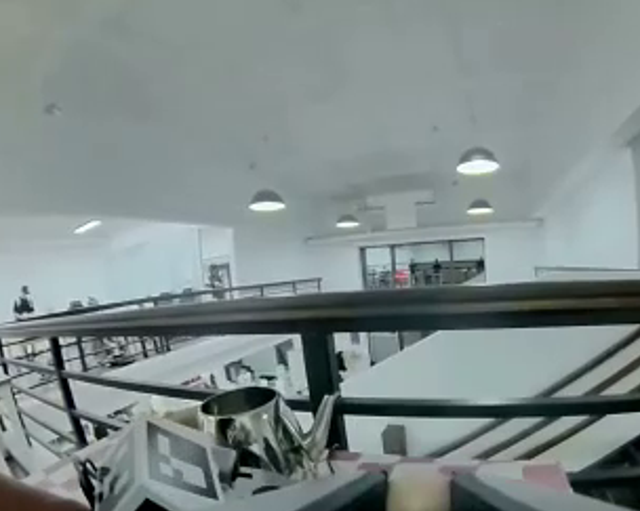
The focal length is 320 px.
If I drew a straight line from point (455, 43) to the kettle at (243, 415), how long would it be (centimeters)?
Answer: 379.8 cm
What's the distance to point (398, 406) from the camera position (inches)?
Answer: 22.0 in
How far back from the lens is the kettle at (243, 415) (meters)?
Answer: 0.342 m
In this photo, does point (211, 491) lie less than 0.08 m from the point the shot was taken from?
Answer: No
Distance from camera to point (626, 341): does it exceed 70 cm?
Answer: Yes
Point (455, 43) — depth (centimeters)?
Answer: 291.6 cm
